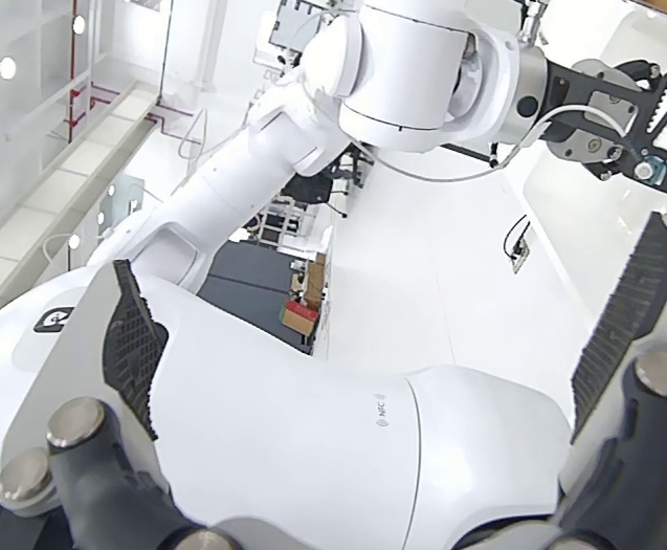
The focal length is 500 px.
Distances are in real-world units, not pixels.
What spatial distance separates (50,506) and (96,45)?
8.180 m

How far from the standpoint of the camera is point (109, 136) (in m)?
6.962

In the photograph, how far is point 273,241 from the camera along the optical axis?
5.956 m

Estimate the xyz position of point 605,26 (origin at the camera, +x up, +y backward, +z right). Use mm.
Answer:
(313, -572, 336)

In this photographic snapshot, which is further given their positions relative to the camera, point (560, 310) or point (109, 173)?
point (109, 173)

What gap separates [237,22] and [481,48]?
23.565ft

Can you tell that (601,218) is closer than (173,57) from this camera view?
Yes

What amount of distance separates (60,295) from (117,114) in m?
7.526

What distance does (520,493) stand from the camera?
1.552 ft

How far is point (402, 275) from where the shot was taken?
3.522 metres

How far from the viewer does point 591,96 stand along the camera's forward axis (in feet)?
0.983

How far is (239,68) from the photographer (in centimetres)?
695.4

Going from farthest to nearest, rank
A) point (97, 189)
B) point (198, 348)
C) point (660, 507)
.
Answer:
point (97, 189) > point (198, 348) > point (660, 507)

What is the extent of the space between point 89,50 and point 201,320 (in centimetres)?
766.5

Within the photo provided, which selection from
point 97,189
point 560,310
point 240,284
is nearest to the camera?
point 560,310

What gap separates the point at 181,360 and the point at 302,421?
11.9 cm

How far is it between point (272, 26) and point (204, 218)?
6.223 m

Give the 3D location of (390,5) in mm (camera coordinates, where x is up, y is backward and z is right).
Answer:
(167, -299, 31)

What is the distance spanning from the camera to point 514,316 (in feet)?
6.664

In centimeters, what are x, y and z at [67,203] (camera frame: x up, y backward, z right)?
(88.7, -654.4, -331.5)

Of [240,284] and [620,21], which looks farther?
[240,284]

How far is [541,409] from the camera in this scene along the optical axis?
21.69 inches

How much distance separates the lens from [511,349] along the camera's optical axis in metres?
2.001
